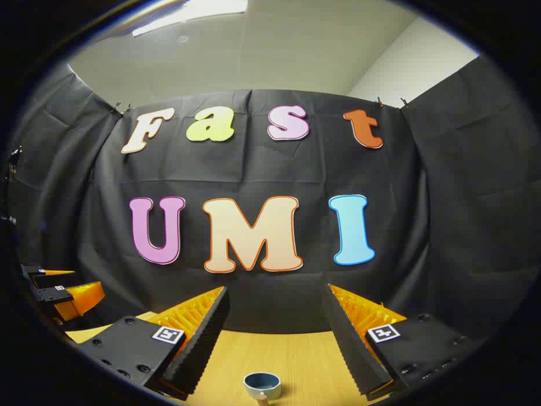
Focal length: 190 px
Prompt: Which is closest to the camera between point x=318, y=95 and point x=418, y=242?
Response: point x=418, y=242

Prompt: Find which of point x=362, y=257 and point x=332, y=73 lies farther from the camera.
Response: point x=332, y=73

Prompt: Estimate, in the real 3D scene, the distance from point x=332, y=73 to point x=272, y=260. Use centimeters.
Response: approximately 207.1 cm

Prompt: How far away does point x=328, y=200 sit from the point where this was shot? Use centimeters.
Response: approximately 68.9 cm

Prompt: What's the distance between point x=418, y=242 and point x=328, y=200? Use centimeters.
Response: approximately 48.6 cm

